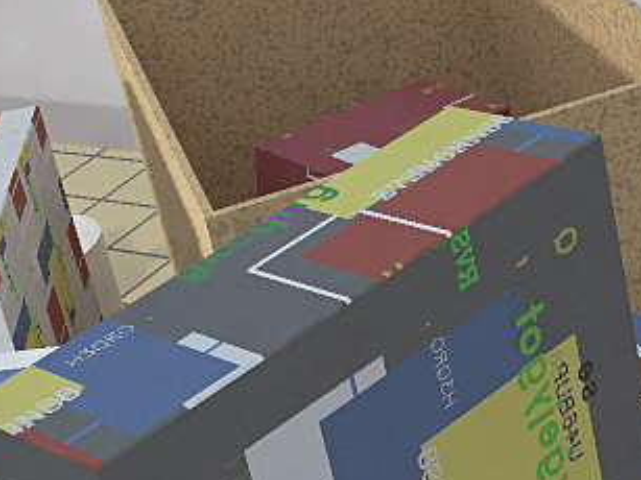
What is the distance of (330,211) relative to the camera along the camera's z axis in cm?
54.4

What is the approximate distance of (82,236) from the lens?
1103 mm

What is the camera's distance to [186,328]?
19.79 inches

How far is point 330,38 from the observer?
105.2 cm

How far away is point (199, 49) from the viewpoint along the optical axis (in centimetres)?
103.8

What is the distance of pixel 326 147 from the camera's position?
96.6cm

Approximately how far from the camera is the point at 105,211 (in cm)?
132.6
